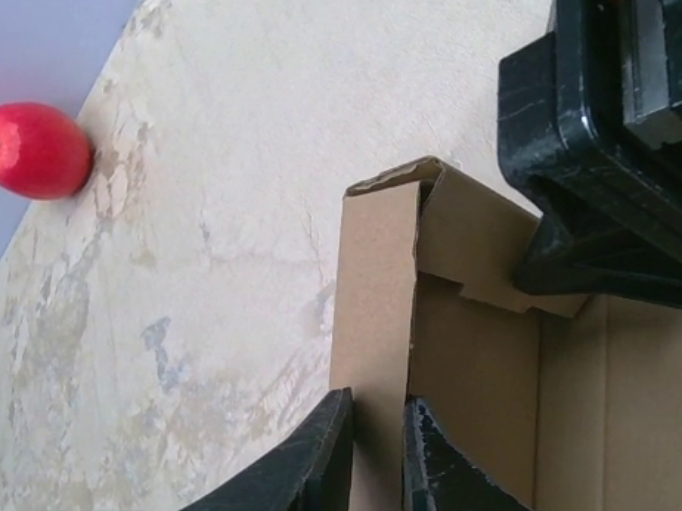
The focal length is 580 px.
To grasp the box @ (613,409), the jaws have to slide right.
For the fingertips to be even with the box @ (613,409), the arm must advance 4.6 centimetres.
